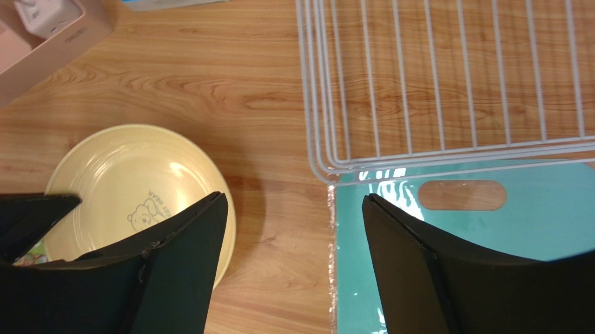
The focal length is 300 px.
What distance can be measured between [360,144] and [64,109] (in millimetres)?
384

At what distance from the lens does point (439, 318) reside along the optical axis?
0.232 feet

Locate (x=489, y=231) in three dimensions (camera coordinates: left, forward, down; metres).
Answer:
(-0.196, 0.298, 0.066)

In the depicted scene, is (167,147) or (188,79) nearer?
(167,147)

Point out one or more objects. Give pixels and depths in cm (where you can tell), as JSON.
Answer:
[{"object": "teal cutting board", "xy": [502, 222], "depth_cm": 29.6}, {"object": "white wire dish rack", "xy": [419, 84]}]

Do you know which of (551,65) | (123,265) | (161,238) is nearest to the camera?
(123,265)

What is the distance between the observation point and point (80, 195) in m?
0.325

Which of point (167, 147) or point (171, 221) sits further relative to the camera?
point (167, 147)

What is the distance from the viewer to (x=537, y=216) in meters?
0.290

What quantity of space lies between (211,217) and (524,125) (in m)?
0.320

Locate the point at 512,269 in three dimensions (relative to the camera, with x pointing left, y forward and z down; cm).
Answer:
(-3.4, 4.6, 1.6)

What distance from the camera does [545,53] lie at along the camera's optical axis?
0.965ft

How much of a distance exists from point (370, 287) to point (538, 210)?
7.17 inches

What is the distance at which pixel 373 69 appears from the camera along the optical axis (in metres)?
0.323

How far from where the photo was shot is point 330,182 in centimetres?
32.7

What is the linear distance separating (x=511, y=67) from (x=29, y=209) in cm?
49.3

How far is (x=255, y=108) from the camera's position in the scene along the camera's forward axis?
1.132ft

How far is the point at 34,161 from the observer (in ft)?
1.301
